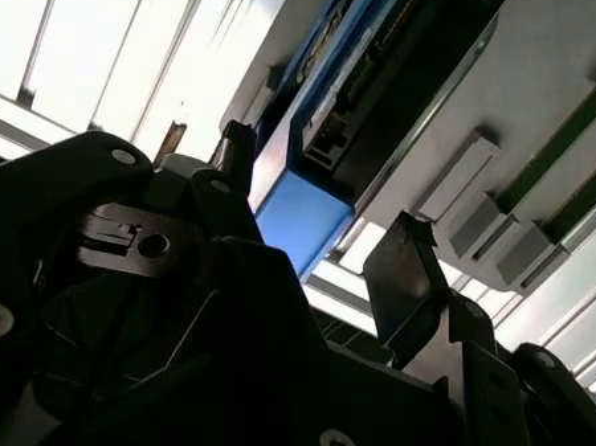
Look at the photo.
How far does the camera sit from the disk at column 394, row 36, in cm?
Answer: Maybe 11.8 cm.
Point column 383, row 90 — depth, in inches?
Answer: Looks like 4.8 in.
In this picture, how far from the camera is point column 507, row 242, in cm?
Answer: It's 30.7 cm away.
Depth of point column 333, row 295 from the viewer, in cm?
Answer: The depth is 34.3 cm.
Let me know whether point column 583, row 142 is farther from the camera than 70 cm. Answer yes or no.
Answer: No
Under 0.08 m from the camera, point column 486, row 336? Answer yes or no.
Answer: No
